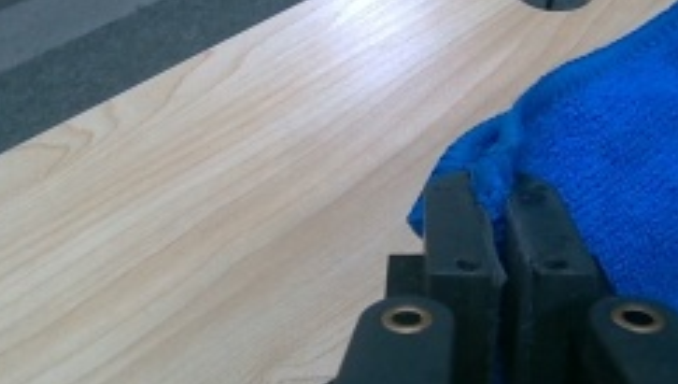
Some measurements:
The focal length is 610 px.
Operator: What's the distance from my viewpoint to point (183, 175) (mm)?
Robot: 283 millimetres
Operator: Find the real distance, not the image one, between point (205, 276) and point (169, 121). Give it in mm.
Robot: 91 millimetres
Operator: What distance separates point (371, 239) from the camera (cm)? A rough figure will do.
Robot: 25 centimetres
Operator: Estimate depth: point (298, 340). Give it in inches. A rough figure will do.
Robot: 9 inches
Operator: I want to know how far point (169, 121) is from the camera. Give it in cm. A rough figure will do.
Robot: 30 centimetres
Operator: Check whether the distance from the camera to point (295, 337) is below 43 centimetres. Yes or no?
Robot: yes
